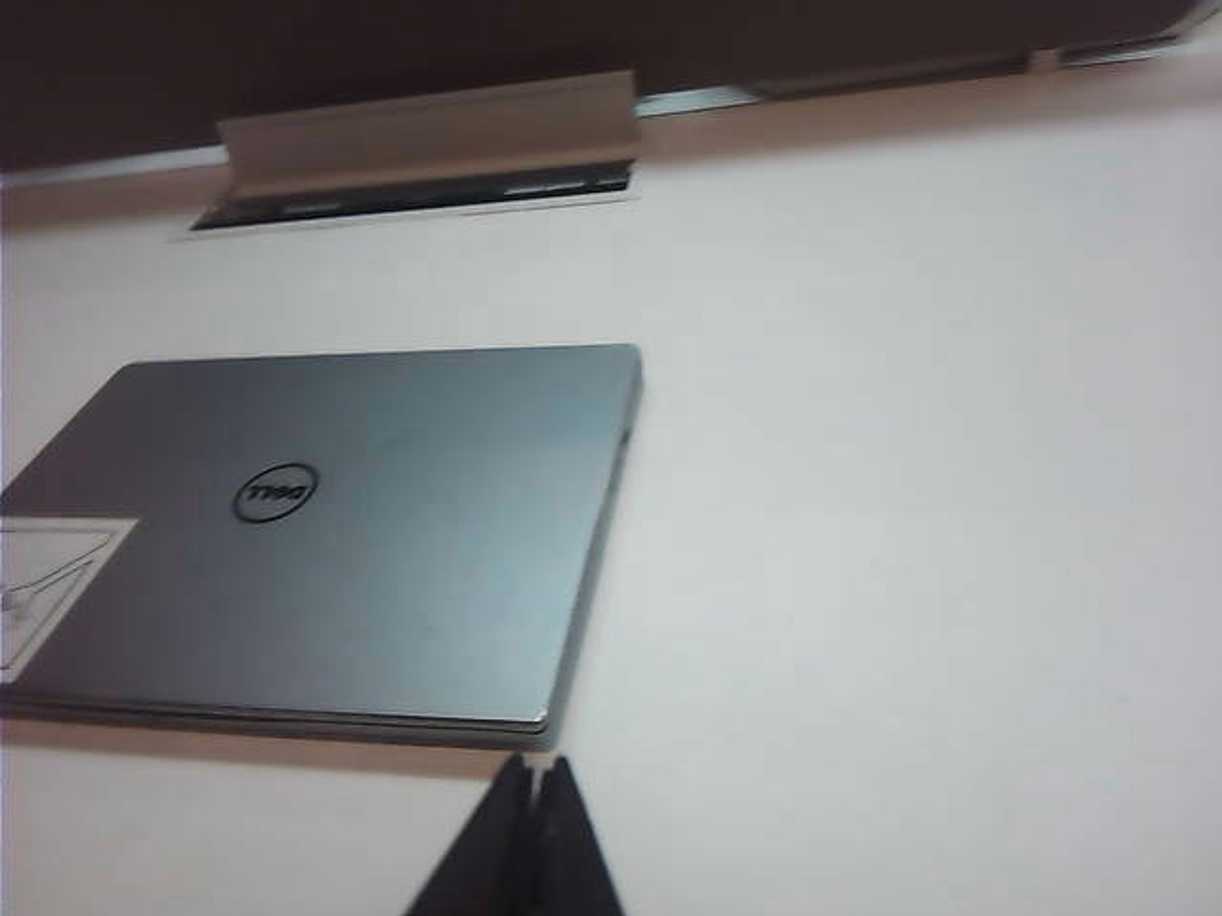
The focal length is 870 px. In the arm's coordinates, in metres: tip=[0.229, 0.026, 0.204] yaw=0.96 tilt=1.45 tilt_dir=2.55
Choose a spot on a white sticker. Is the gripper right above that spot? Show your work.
White sticker: pixel (52, 558)
Going straight down, the gripper lands: below the picture
Error right in the picture ≈ -0.287 m
Error up in the picture ≈ 0.232 m
Picture right, in the arm's axes = (cos(yaw), sin(yaw)) = (cos(0.96), sin(0.96)) = (0.574, 0.819)
Picture up, in the arm's axes = (-sin(yaw), cos(yaw)) = (-0.819, 0.574)
Move = error right · picture right + error up · picture up = -0.287 · (0.574, 0.819) + 0.232 · (-0.819, 0.574) = (-0.355, -0.102) m
Target = tip + move = (0.229, 0.026) + (-0.355, -0.102) = (-0.126, -0.076) m
Distance to move = √((-0.355)² + (-0.102)²) = 0.369 m
Lined up (within 0.02 m)? 0.369 ≥ 0.02, so no
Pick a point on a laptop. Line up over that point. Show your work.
Laptop: pixel (270, 544)
Going straight down, the gripper lands: below the picture
Error right in the picture ≈ -0.178 m
Error up in the picture ≈ 0.227 m
Picture right, in the arm's axes = (cos(yaw), sin(yaw)) = (cos(0.96), sin(0.96)) = (0.574, 0.819)
Picture up, in the arm's axes = (-sin(yaw), cos(yaw)) = (-0.819, 0.574)
Move = error right · picture right + error up · picture up = -0.178 · (0.574, 0.819) + 0.227 · (-0.819, 0.574) = (-0.288, -0.015) m
Target = tip + move = (0.229, 0.026) + (-0.288, -0.015) = (-0.059, 0.011) m
Distance to move = √((-0.288)² + (-0.015)²) = 0.288 m
Already lined up (within 0.02 m)? 0.288 ≥ 0.02, so no
